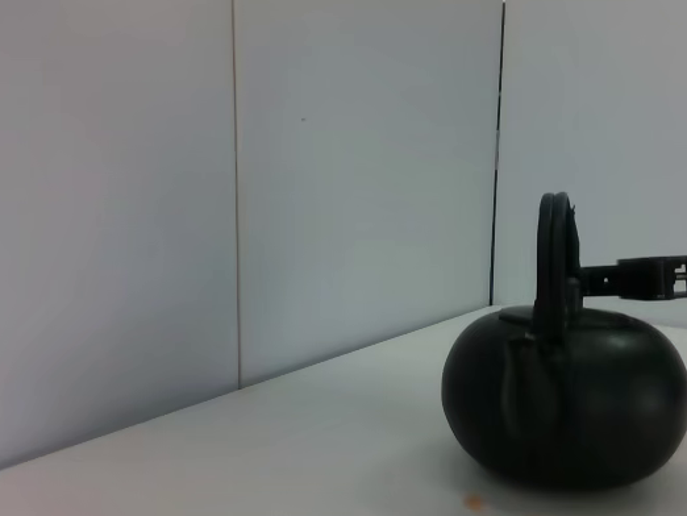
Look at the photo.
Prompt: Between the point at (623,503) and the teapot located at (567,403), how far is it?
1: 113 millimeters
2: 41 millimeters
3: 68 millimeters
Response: 3

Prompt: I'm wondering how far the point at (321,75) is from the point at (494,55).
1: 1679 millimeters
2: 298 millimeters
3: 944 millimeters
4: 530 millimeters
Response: 2

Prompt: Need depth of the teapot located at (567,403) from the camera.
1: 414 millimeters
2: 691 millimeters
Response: 1

